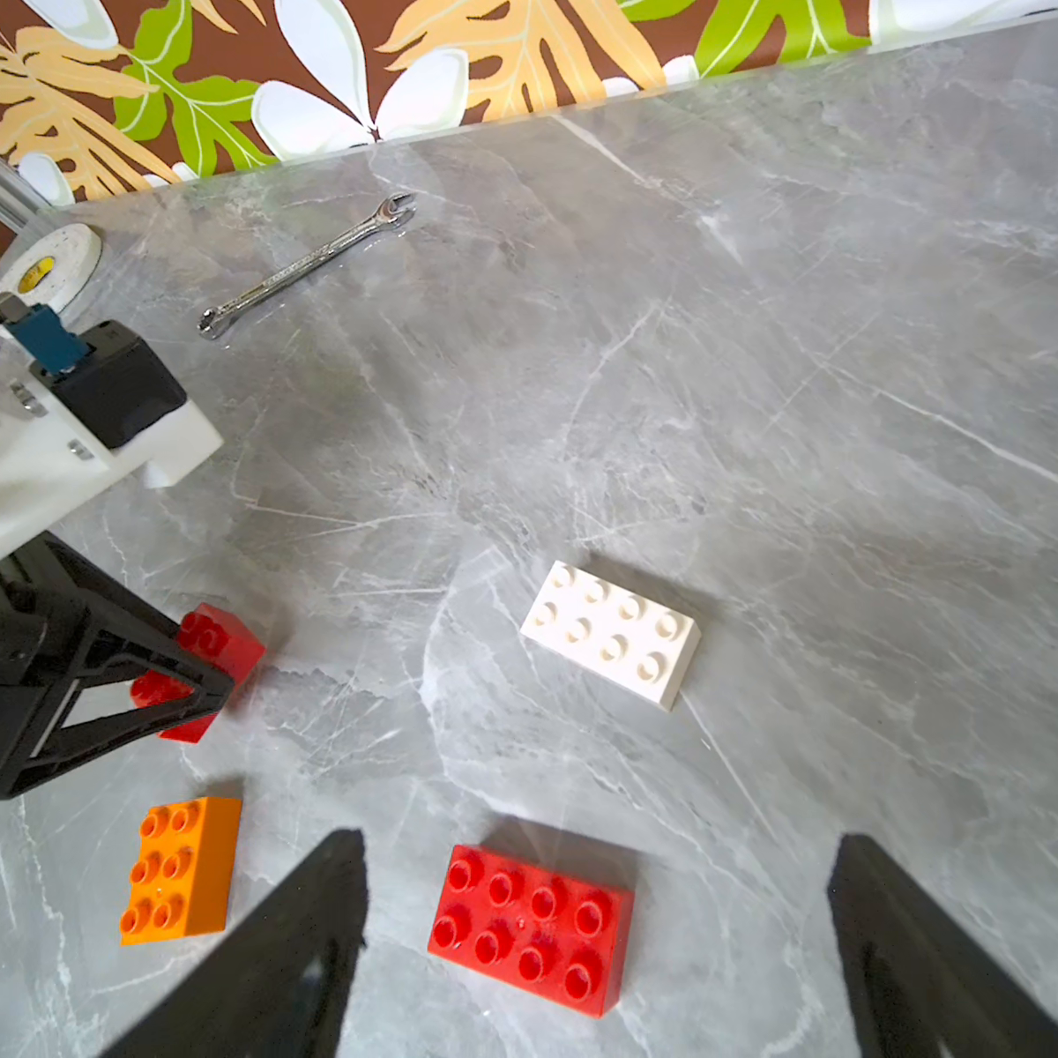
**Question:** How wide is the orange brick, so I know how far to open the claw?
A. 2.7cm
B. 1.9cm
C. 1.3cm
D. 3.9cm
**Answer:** D.

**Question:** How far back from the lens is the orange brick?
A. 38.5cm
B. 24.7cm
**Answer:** B.

